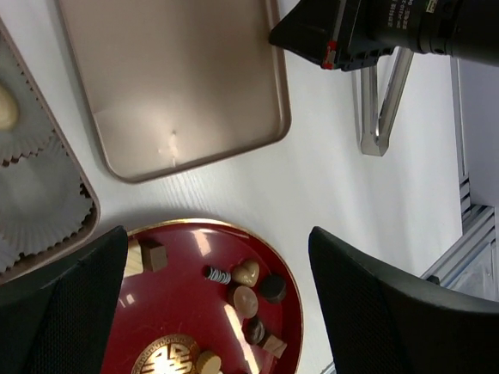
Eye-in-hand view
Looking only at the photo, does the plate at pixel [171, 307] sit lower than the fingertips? Yes.
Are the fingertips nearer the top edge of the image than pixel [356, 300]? Yes.
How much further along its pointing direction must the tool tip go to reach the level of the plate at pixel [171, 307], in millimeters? Close to 35 mm.
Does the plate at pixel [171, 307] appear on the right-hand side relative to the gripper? No
